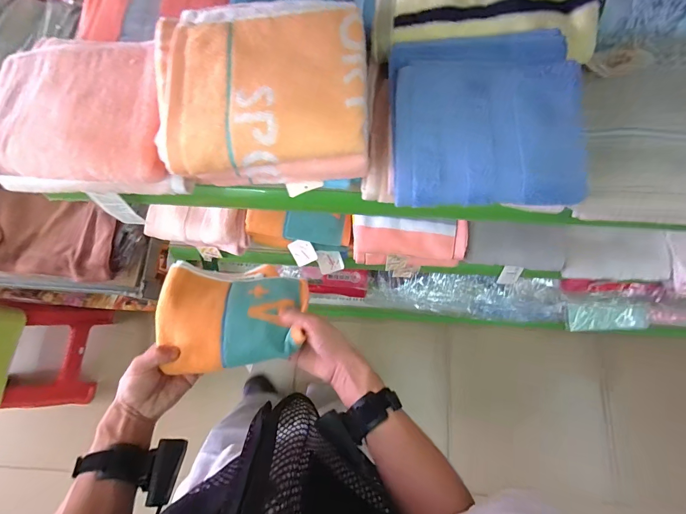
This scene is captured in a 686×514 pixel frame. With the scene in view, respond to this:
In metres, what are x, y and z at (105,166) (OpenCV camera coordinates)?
(-0.222, -0.085, 0.315)

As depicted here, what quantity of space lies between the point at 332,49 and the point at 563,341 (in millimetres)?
1716

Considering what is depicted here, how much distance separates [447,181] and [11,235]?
803 millimetres

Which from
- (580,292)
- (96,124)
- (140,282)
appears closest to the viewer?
(96,124)

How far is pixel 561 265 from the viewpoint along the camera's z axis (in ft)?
2.099

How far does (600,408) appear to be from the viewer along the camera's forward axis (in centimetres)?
129.8

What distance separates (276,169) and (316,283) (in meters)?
0.615

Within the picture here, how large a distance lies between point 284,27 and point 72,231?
603mm

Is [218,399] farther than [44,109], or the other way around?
[218,399]

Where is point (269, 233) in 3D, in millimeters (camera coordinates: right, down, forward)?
(-145, -47, 661)

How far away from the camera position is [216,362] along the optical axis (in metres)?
0.434

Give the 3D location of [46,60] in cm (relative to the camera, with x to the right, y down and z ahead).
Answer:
(-30.8, -20.4, 35.0)

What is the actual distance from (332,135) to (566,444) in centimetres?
187.0

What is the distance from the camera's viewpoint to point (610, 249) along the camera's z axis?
61.6 centimetres

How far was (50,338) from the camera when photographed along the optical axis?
4.339 feet

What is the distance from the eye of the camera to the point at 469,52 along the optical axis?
339 mm

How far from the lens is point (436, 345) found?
132.8 cm

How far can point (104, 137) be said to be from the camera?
317 millimetres

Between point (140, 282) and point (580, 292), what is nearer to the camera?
point (140, 282)

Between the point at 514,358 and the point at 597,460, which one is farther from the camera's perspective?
the point at 514,358

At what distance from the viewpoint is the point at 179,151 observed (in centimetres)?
29.9

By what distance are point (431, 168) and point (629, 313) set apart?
1.135 meters

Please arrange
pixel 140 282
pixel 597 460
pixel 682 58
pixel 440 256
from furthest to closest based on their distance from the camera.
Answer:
pixel 597 460, pixel 140 282, pixel 440 256, pixel 682 58
